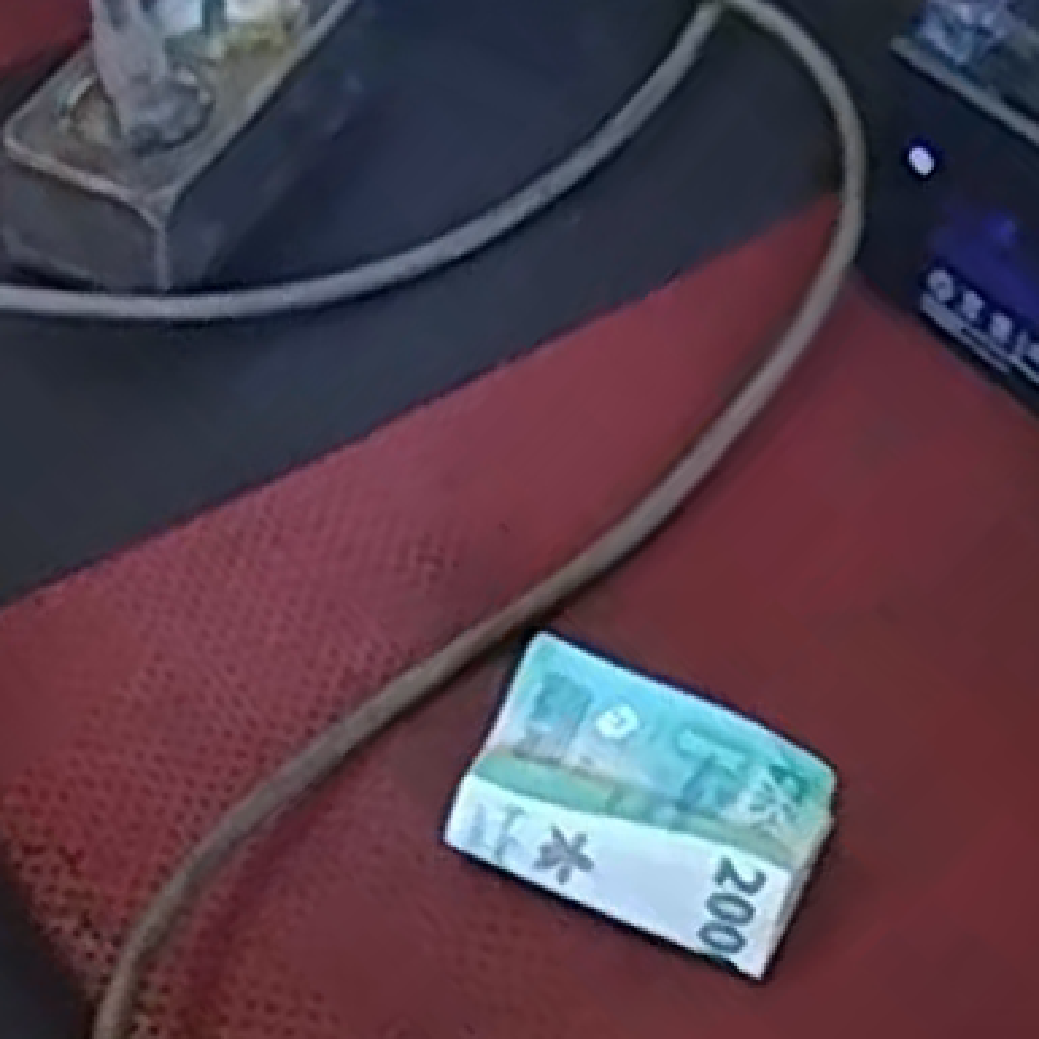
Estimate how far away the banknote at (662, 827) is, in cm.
36.8
